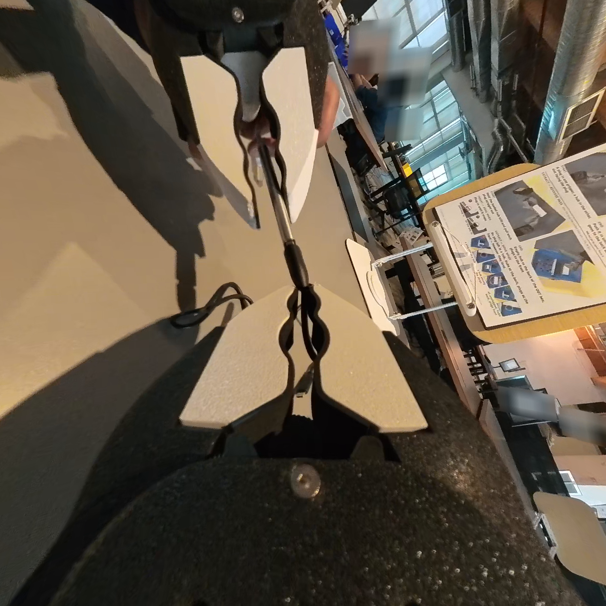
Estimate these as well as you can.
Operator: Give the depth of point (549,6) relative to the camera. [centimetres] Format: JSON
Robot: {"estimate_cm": 345.0}
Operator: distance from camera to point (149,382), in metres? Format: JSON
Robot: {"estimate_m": 0.154}
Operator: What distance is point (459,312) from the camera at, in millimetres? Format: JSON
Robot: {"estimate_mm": 2590}
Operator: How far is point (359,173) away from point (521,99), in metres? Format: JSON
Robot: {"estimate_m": 4.355}
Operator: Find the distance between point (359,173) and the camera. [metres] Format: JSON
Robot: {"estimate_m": 3.356}
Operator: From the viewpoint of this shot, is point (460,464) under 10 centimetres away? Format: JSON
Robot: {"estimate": true}
